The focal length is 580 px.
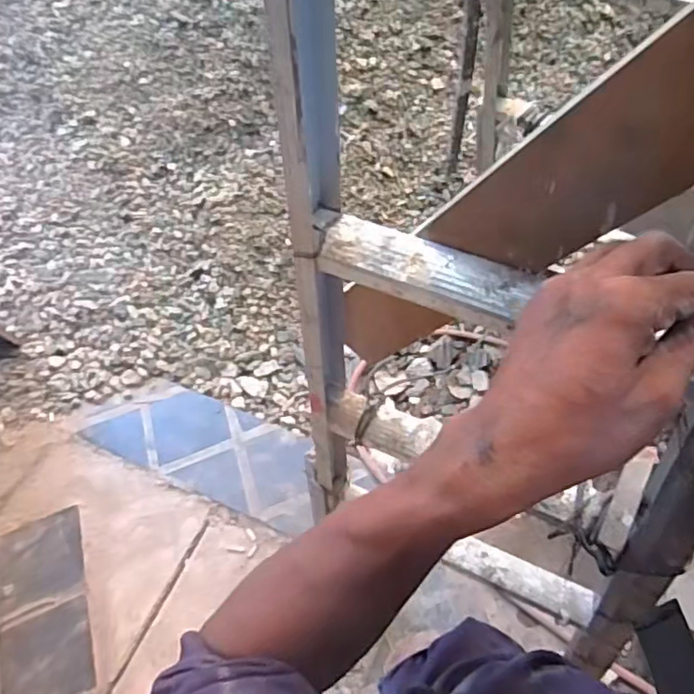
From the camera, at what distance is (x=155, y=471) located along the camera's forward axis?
66.24 inches

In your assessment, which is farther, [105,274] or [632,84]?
[105,274]

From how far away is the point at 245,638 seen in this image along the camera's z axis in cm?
33.4

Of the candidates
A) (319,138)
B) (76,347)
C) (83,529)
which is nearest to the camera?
(319,138)

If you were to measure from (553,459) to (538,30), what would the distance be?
2076 millimetres

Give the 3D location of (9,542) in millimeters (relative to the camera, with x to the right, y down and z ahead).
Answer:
(-834, 480, 1657)

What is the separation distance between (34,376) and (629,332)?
191.3 cm

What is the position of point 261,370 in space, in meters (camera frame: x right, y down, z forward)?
(-0.242, 0.060, 1.793)

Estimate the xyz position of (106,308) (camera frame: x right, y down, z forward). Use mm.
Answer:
(-716, -129, 1875)

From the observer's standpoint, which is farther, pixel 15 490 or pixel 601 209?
pixel 15 490

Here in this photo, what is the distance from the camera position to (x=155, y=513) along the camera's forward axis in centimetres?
162.1

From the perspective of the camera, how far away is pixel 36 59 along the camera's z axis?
6.922ft

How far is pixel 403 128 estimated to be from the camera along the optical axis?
5.912ft

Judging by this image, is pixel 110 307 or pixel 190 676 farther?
pixel 110 307

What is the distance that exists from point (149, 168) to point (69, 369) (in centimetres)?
66.8

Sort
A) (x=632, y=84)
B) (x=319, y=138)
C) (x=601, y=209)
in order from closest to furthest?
(x=632, y=84)
(x=601, y=209)
(x=319, y=138)

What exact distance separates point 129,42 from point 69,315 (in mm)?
938

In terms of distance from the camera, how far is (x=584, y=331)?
0.764ft

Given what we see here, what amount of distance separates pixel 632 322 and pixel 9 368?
6.421ft

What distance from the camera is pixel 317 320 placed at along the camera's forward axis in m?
0.595

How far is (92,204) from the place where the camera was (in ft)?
6.444

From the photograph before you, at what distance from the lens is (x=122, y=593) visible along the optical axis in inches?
60.92

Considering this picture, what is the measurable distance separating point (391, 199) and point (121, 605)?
4.260 feet
